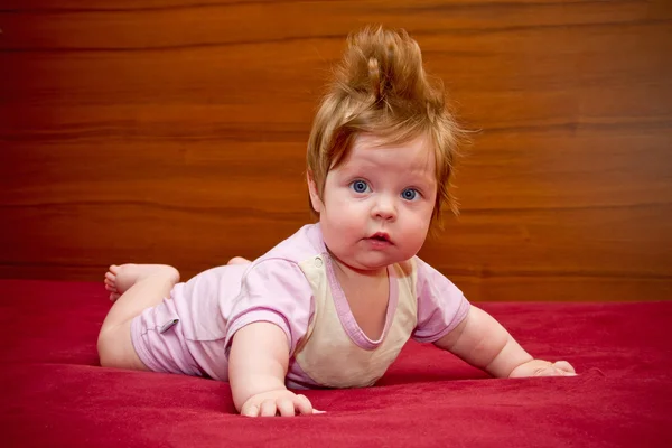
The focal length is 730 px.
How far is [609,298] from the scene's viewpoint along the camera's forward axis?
1.69 meters

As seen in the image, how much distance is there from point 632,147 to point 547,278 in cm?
35

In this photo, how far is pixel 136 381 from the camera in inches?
34.6

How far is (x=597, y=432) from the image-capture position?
65 centimetres

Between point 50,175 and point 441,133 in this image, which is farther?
point 50,175

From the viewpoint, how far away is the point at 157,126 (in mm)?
1736

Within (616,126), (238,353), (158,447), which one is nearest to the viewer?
(158,447)

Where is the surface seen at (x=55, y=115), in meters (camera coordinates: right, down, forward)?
(-0.67, -0.26, 1.77)

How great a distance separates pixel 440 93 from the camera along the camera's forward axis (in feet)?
3.19

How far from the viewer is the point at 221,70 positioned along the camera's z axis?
1704 millimetres

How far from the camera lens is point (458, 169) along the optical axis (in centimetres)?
167

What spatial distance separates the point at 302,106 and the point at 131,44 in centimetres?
44

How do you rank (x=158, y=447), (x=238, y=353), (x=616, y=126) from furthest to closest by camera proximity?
1. (x=616, y=126)
2. (x=238, y=353)
3. (x=158, y=447)

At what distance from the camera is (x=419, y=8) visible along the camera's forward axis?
164 cm

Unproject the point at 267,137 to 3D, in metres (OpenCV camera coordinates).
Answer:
(-0.16, -0.20, 1.70)

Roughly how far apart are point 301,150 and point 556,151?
0.58 m

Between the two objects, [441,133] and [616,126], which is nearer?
[441,133]

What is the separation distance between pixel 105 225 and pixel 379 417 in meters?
1.26

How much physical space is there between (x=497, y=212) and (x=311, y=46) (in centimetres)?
57

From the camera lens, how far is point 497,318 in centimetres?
134

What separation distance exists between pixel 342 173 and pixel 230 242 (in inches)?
36.1

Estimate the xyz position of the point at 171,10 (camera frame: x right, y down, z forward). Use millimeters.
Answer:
(-381, -496, 1706)
